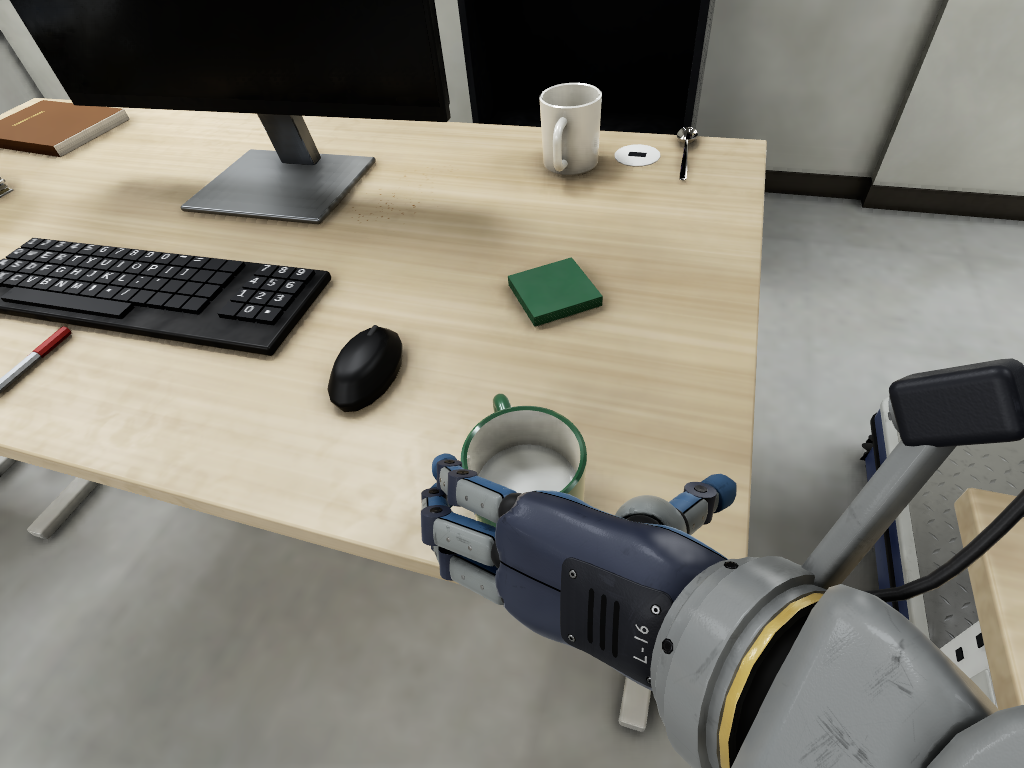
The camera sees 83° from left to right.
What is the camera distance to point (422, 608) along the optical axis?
1.13 meters

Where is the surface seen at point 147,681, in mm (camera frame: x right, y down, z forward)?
(-680, 555, 1075)

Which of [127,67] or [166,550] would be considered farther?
[166,550]

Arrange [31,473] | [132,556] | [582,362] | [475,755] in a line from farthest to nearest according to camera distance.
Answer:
[31,473] → [132,556] → [475,755] → [582,362]

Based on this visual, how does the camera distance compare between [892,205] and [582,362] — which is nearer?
[582,362]

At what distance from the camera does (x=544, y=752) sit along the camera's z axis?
0.95 m

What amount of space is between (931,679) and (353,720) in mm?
1093

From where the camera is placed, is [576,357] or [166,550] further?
[166,550]

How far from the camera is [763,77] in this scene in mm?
1797

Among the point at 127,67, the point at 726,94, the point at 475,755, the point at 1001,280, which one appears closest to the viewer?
the point at 127,67

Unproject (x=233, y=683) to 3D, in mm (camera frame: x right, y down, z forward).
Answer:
(-512, 551, 1061)

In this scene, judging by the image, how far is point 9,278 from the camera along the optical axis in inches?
26.97

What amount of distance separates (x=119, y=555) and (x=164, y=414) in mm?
959

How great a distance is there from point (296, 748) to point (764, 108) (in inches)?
83.00

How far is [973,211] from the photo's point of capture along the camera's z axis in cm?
184.1

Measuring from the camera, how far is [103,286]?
65.8 centimetres

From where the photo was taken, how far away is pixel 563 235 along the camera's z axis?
0.69 m

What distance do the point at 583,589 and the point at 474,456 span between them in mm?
201

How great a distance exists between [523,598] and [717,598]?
0.08 metres

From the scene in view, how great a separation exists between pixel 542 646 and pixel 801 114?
1779 mm

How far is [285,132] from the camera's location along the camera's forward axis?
0.81 m

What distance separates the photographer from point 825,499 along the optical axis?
1219 millimetres

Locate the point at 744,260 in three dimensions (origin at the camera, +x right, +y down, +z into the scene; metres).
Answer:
(0.254, -0.135, 0.630)
